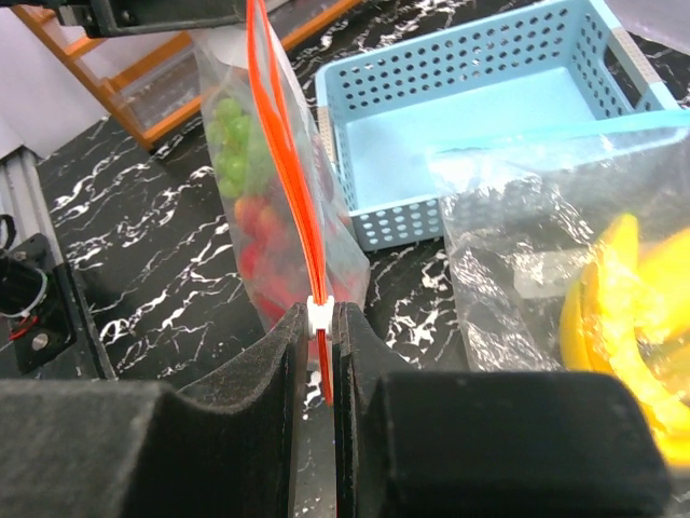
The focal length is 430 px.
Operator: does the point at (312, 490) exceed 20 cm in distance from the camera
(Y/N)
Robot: Y
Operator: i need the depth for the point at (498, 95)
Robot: 49.5 cm
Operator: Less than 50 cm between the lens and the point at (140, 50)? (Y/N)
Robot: N
